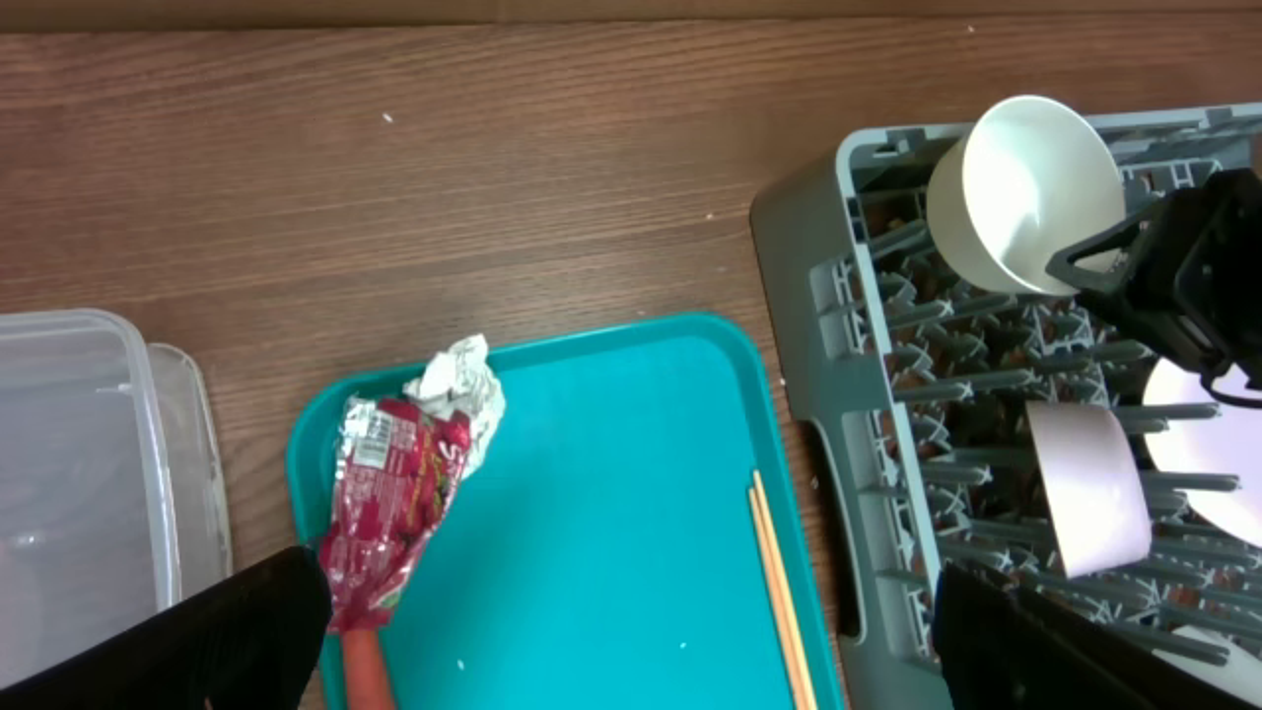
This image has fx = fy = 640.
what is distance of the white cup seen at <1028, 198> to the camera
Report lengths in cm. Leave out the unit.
40.6
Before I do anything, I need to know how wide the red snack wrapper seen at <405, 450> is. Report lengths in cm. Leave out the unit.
5.7
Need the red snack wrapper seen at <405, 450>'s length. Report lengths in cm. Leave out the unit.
12.3
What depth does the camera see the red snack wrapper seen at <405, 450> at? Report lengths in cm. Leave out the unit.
35.9
